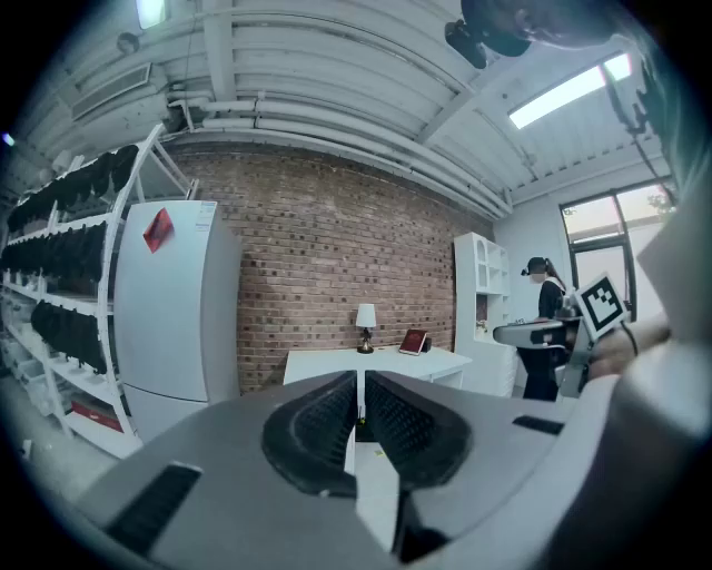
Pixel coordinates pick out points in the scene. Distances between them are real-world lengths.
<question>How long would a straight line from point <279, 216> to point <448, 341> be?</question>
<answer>Best guess: 208.9 centimeters.</answer>
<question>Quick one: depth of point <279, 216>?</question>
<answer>Somewhere near 117.4 centimeters.</answer>
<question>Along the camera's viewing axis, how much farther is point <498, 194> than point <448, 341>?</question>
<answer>27.8 centimeters, approximately.</answer>
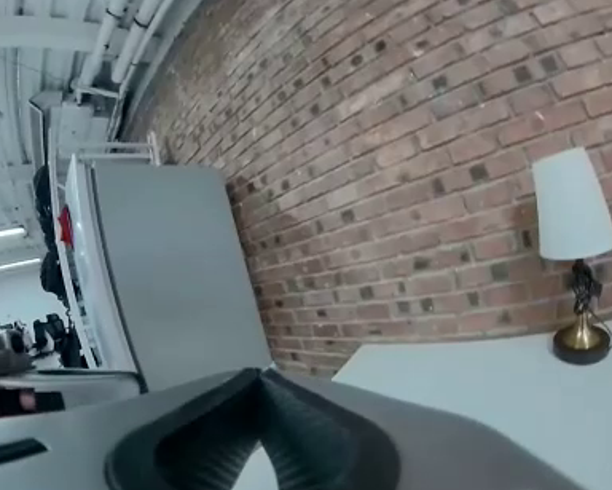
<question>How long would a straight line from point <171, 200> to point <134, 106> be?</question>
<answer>Best guess: 155.0 centimeters.</answer>
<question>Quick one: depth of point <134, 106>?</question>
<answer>Somewhere near 148.3 centimeters.</answer>
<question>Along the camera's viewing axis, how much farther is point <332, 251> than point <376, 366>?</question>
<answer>16.7 centimeters, approximately.</answer>
